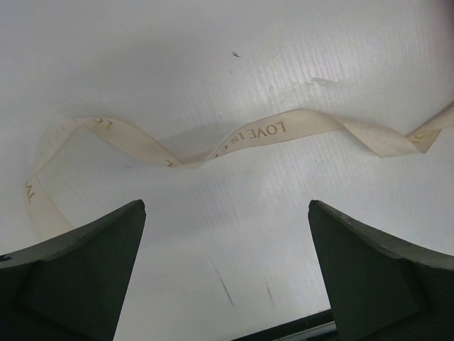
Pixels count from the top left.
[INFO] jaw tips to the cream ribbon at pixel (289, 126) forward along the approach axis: 99mm
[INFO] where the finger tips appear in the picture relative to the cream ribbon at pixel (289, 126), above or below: below
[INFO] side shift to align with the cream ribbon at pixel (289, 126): right 52mm
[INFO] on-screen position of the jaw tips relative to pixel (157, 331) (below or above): above
